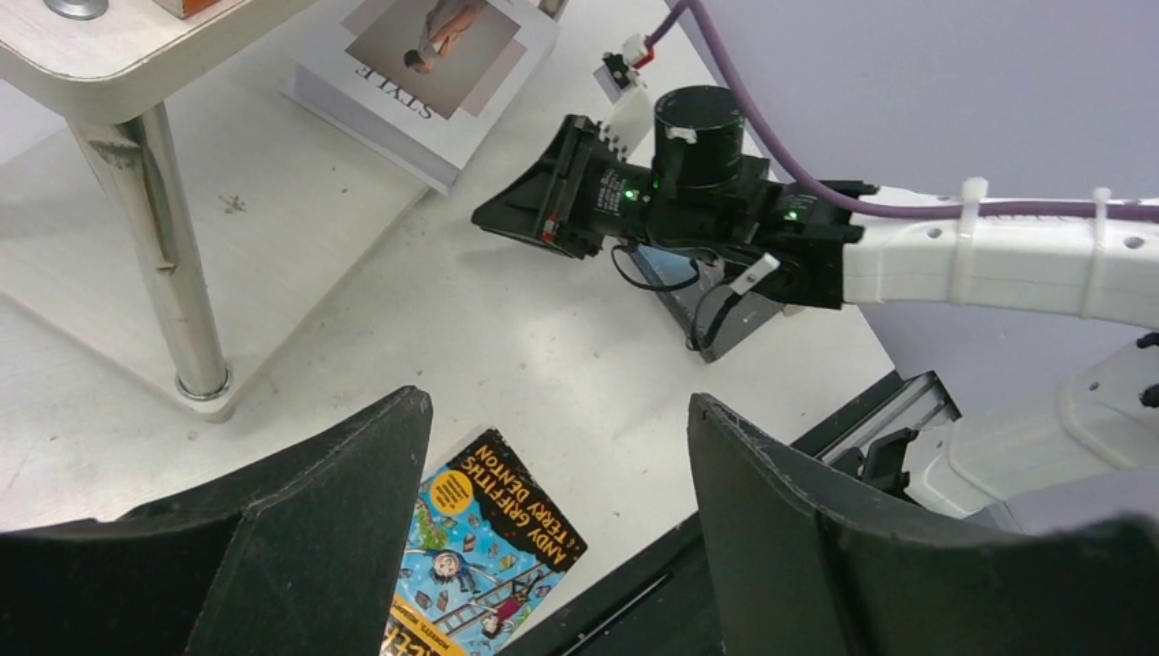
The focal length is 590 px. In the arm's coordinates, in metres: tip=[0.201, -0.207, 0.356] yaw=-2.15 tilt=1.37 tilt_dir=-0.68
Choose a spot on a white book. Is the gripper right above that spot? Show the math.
White book: at (416, 67)
Spot straight below the gripper: (363, 547)
Gap right in the picture: about -0.034 m (measured parallel to the ground, though from here the point appears right of the landing spot)
Gap up in the picture: about 0.359 m
Picture right, in the arm's axes = (cos(yaw), sin(yaw)) = (cos(-2.15), sin(-2.15)) = (-0.547, -0.837)
Picture up, in the arm's axes = (-sin(yaw), cos(yaw)) = (0.837, -0.547)
Move = gap right * picture right + gap up * picture up = -0.034 * (-0.547, -0.837) + 0.359 * (0.837, -0.547) = (0.319, -0.168) m
Goal = tip + move = (0.201, -0.207) + (0.319, -0.168) = (0.520, -0.375) m
Distance to move = sqrt(0.319^2 + (-0.168)^2) = 0.361 m
Lined up (within 0.02 m)? 0.361 >= 0.02, so no
